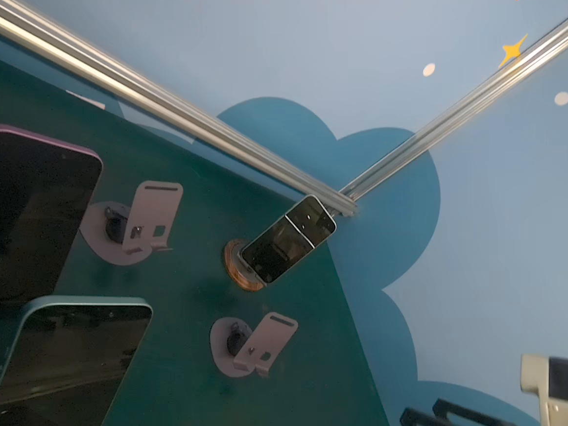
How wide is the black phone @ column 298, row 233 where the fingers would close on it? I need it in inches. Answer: 2.6 inches.
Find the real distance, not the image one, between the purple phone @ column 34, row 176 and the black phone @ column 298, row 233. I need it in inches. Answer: 12.3 inches.
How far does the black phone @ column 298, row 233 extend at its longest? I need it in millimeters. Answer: 142 millimeters.
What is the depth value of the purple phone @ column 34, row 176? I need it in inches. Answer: 9.2 inches.
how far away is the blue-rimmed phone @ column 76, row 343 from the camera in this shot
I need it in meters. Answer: 0.198 meters.
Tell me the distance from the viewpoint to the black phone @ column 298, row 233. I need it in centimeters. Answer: 49.6 centimeters.
